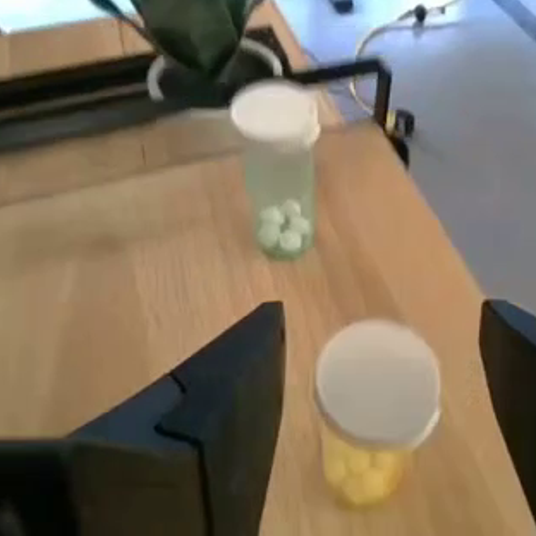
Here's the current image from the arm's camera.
One person says the potted plant is left of the white cap seen at (375, 363) in the camera view; another says right. Which word did the correct person use: left or right?
Answer:
left
Suppose the white cap seen at (375, 363) stays put and the potted plant is blown toward it. Would the potted plant drift to the right in the photo?
Answer:
yes
If you crop this photo from the top edge downward, is the potted plant the last of the two to be cut away, compared with the white cap seen at (375, 363)?
Answer:
no
If a waterline drawn on the image rose steadily from its bottom edge, which of the potted plant or the white cap seen at (375, 363) would it reach last?
Answer:
the potted plant
Would the potted plant need a longer hook than the white cap seen at (375, 363) to pull it in to the camera?
Answer:
yes
